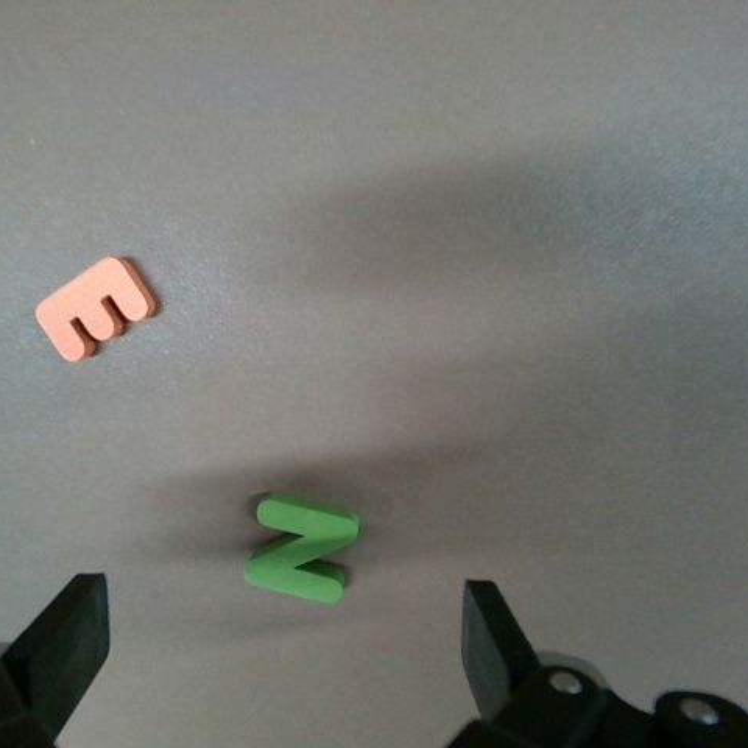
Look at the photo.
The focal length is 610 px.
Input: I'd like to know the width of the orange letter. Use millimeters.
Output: approximately 20 mm
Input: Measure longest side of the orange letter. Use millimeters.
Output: approximately 33 mm
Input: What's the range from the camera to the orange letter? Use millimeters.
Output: approximately 179 mm
